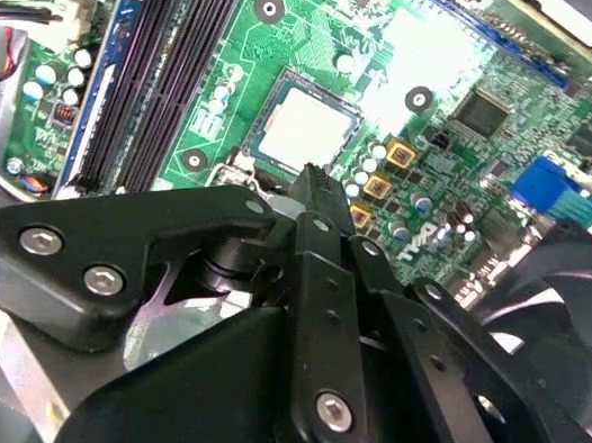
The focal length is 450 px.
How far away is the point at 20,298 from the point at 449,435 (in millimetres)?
71

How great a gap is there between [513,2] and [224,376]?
113mm

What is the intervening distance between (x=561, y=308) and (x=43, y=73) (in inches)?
8.92

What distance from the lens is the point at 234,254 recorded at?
0.363 feet

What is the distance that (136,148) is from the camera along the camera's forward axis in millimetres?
200

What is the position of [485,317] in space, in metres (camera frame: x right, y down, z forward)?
(0.082, 0.041, 0.193)

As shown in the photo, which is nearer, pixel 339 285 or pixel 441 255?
pixel 339 285

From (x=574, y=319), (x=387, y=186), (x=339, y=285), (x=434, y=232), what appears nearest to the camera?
(x=339, y=285)

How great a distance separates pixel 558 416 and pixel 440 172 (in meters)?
0.137

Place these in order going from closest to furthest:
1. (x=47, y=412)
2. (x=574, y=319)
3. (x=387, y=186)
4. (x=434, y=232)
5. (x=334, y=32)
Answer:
(x=47, y=412) < (x=574, y=319) < (x=334, y=32) < (x=387, y=186) < (x=434, y=232)

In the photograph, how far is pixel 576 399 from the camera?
0.140 m

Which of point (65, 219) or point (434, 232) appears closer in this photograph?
point (65, 219)

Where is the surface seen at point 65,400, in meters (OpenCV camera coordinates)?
(-0.033, 0.026, 0.063)

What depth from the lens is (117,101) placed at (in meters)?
0.188

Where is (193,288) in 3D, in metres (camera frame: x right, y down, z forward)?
(-0.026, 0.017, 0.111)

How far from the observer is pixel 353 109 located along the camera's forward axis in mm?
198

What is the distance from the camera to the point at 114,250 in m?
0.079

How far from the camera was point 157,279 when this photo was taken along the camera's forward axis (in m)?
0.100

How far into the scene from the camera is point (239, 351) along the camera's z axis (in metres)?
0.076

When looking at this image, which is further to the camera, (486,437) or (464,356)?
(464,356)

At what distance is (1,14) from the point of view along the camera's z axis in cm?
14.0

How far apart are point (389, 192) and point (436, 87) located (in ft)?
0.176
